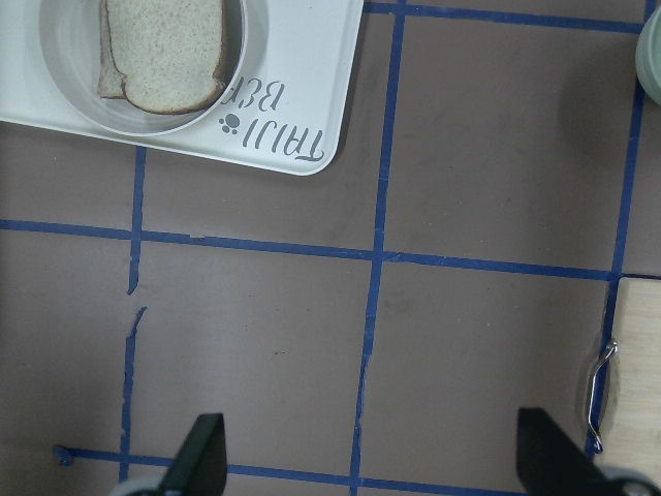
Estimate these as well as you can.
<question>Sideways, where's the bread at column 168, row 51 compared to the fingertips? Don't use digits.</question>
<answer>Left seventeen centimetres.</answer>
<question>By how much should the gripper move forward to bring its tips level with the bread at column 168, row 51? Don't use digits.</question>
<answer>Thirty-one centimetres.</answer>
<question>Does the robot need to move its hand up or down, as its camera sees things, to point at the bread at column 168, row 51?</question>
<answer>Up.</answer>
